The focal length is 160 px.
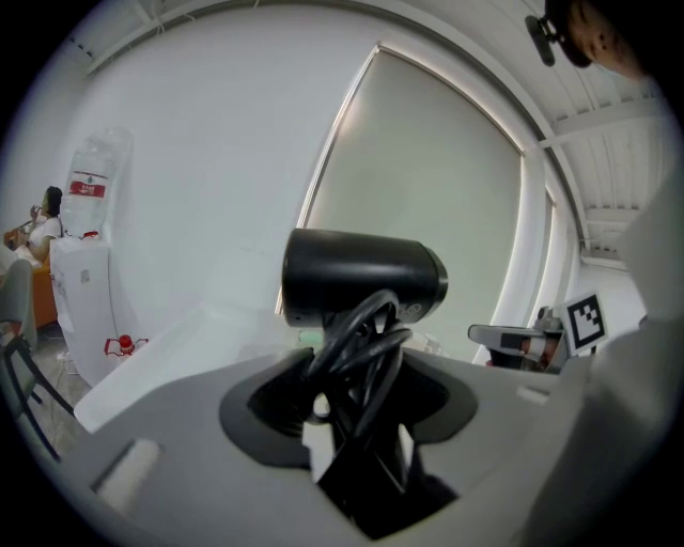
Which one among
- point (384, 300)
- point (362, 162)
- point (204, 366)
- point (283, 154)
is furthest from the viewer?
point (362, 162)

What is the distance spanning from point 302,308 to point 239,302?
1.686ft

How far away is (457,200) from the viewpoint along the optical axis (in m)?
0.731

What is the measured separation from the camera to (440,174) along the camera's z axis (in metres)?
0.692

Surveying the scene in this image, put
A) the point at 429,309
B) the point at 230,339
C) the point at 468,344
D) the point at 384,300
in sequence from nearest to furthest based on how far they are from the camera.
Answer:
1. the point at 384,300
2. the point at 429,309
3. the point at 230,339
4. the point at 468,344

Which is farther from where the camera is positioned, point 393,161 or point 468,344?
point 468,344

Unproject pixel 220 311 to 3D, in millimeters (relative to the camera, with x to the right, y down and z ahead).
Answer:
(-403, 128, 449)

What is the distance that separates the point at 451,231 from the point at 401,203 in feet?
1.089

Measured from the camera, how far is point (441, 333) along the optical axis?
84.8cm

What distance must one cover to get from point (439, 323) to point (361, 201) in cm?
78.6

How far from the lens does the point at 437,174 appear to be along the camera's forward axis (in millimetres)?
688

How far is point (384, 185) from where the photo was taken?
0.653 meters

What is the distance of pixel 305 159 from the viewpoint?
46.0cm

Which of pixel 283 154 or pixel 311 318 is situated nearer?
pixel 311 318

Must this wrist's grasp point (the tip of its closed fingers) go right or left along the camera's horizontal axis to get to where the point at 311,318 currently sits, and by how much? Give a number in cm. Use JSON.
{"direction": "left", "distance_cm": 2.9}

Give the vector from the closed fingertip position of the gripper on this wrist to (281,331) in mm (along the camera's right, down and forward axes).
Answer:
(-202, 133, 362)

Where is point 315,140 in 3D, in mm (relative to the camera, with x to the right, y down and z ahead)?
(-93, -452, 455)

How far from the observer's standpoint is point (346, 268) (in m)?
0.101

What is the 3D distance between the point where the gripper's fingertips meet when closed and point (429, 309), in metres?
0.064

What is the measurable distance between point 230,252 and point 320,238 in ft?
1.652

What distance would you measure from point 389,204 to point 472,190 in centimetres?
59.6

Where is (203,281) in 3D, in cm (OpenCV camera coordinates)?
(-48.2, 3.1, 45.5)

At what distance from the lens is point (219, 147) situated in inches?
15.54

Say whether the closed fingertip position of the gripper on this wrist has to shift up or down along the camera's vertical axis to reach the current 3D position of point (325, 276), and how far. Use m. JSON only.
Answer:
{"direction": "up", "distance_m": 0.051}

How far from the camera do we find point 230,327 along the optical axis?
417 mm

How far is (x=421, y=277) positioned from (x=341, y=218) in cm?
58.5
